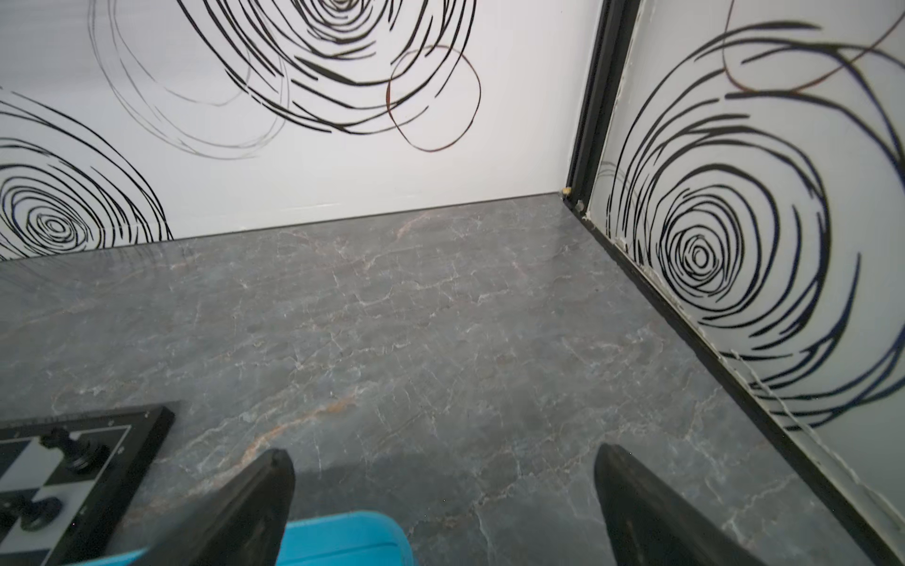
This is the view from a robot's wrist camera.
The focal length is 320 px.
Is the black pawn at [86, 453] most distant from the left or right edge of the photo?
right

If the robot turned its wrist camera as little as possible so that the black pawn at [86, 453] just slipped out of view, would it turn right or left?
right

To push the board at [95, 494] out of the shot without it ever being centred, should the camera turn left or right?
right

